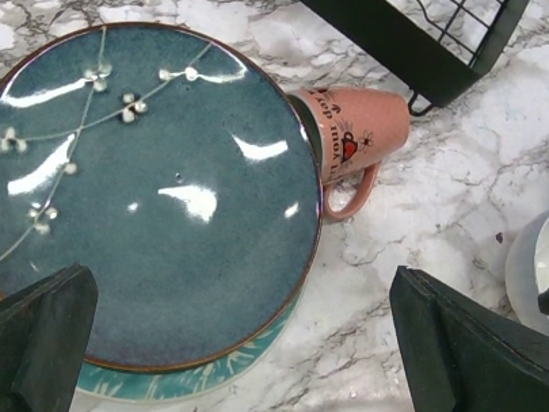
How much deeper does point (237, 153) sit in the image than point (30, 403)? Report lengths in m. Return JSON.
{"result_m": 0.244}
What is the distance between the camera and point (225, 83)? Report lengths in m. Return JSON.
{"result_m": 0.353}
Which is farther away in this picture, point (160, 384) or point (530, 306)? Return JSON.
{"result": "point (530, 306)"}
